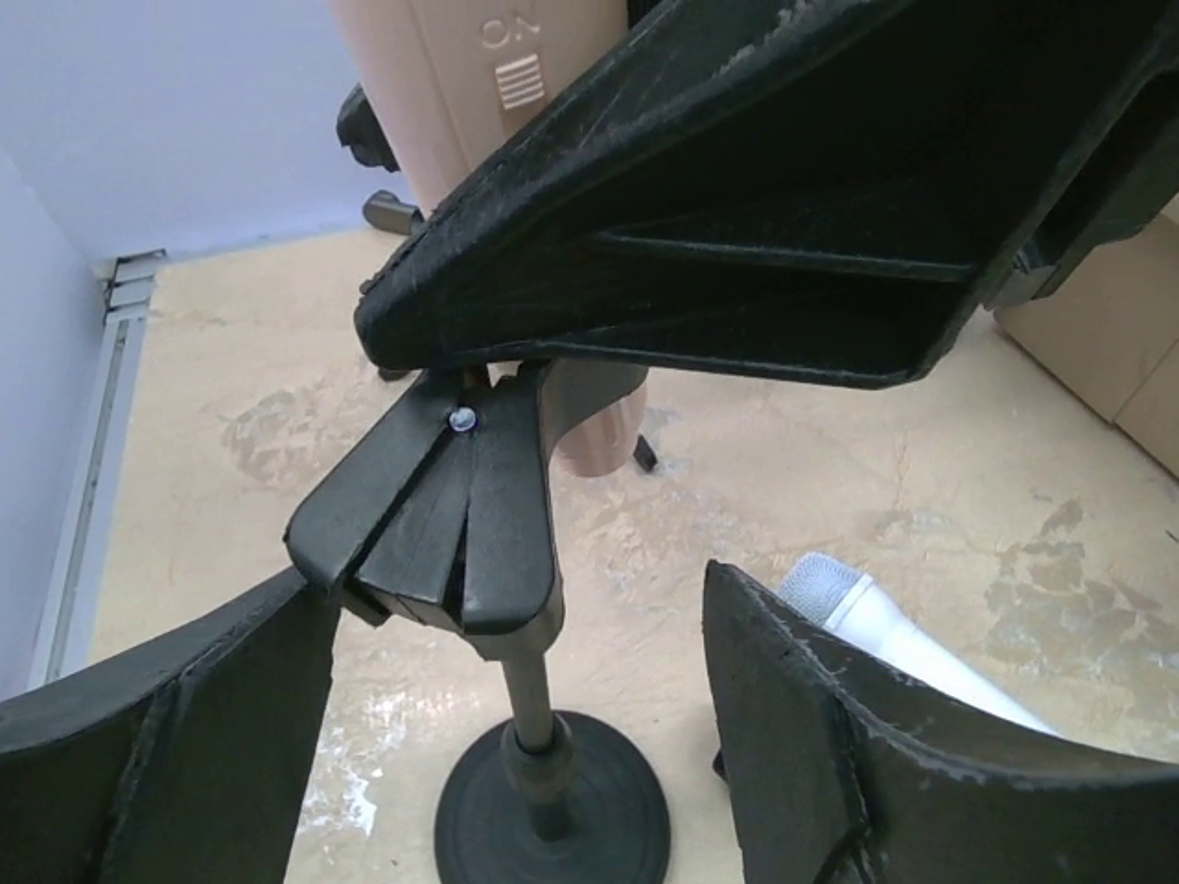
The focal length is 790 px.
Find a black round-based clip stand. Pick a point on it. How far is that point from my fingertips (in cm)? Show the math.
Where the fingertips would meet: at (522, 579), depth: about 14.8 cm
Black round-based clip stand: at (583, 838), depth: about 36.1 cm
Forward = object depth - fingertip depth = 36.1 - 14.8 = 21.3 cm
Right of the fingertips: about 1.6 cm
Down from the fingertips: about 15.4 cm
Total distance = sqrt(forward^2 + right^2 + down^2) = sqrt(21.3^2 + 1.6^2 + 15.4^2) = 26.3 cm
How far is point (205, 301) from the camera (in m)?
0.61
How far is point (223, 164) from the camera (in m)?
0.62
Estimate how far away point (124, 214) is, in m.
0.64
